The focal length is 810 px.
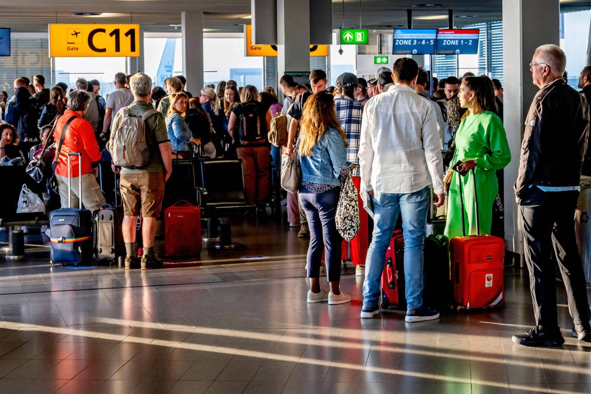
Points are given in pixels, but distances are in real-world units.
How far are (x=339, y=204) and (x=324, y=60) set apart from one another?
76.4 feet

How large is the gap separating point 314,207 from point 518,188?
170 cm

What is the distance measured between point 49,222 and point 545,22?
18.0ft

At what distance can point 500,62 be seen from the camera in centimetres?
2879

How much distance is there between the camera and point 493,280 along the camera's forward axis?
5902 mm

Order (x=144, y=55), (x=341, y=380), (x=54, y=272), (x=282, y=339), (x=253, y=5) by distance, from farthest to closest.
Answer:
(x=144, y=55), (x=253, y=5), (x=54, y=272), (x=282, y=339), (x=341, y=380)

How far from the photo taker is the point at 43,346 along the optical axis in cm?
521

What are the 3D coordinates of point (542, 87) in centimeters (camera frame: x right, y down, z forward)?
(151, -67, 494)

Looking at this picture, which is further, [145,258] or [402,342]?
[145,258]

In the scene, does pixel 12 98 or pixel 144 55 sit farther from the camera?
pixel 144 55

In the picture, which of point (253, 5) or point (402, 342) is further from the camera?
point (253, 5)

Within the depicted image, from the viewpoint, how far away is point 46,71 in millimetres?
27658

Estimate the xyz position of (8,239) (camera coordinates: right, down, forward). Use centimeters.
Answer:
(-363, 54, 1021)

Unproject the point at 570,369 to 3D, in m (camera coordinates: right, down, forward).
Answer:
(1.52, 0.96, 4.48)

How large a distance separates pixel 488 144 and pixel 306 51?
6.91 metres

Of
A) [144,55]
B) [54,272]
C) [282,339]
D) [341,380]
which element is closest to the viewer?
[341,380]

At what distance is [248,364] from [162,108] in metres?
5.99

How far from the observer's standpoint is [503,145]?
6265mm

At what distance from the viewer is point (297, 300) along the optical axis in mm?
6399

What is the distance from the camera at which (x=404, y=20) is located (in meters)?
24.8

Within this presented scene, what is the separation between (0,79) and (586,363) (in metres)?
26.3

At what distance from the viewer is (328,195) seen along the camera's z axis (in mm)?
6008

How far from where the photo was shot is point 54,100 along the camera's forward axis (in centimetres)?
1031
